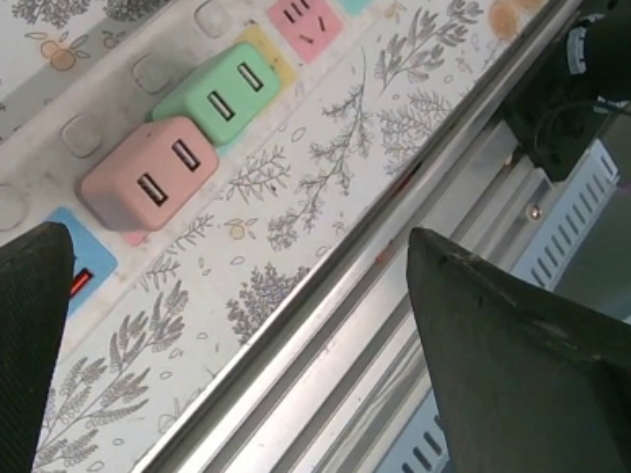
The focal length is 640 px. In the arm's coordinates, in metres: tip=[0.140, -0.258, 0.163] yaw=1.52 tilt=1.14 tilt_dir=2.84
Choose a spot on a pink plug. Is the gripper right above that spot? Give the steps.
Pink plug: at (163, 163)
Spot straight below the gripper: (96, 259)
Offset right in the image ≈ 0.009 m
Offset up in the image ≈ 0.032 m
Image right, in the arm's axes = (cos(yaw), sin(yaw)) = (cos(1.52), sin(1.52)) = (0.051, 0.999)
Image up, in the arm's axes = (-sin(yaw), cos(yaw)) = (-0.999, 0.051)
Move = offset right · image right + offset up · image up = 0.009 · (0.051, 0.999) + 0.032 · (-0.999, 0.051) = (-0.032, 0.011) m
Goal = tip + move = (0.140, -0.258) + (-0.032, 0.011) = (0.108, -0.247) m
Length of the move = √((-0.032)² + 0.011²) = 0.034 m
Lined up (within 0.02 m)? 0.034 ≥ 0.02, so no
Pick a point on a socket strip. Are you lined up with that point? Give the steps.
Socket strip: at (30, 180)
Spot straight below the gripper: (96, 259)
Offset right in the image ≈ -0.029 m
Offset up in the image ≈ 0.030 m
Image right, in the arm's axes = (cos(yaw), sin(yaw)) = (cos(1.52), sin(1.52)) = (0.051, 0.999)
Image up, in the arm's axes = (-sin(yaw), cos(yaw)) = (-0.999, 0.051)
Move = offset right · image right + offset up · image up = -0.029 · (0.051, 0.999) + 0.030 · (-0.999, 0.051) = (-0.031, -0.027) m
Goal = tip + move = (0.140, -0.258) + (-0.031, -0.027) = (0.109, -0.285) m
Length of the move = √((-0.031)² + (-0.027)²) = 0.041 m
Lined up (within 0.02 m)? 0.041 ≥ 0.02, so no
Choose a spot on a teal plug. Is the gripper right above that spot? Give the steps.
Teal plug: at (235, 83)
Spot straight below the gripper: (96, 259)
Offset right in the image ≈ 0.038 m
Offset up in the image ≈ 0.065 m
Image right, in the arm's axes = (cos(yaw), sin(yaw)) = (cos(1.52), sin(1.52)) = (0.051, 0.999)
Image up, in the arm's axes = (-sin(yaw), cos(yaw)) = (-0.999, 0.051)
Move = offset right · image right + offset up · image up = 0.038 · (0.051, 0.999) + 0.065 · (-0.999, 0.051) = (-0.063, 0.041) m
Goal = tip + move = (0.140, -0.258) + (-0.063, 0.041) = (0.077, -0.217) m
Length of the move = √((-0.063)² + 0.041²) = 0.075 m
Lined up (within 0.02 m)? 0.075 ≥ 0.02, so no
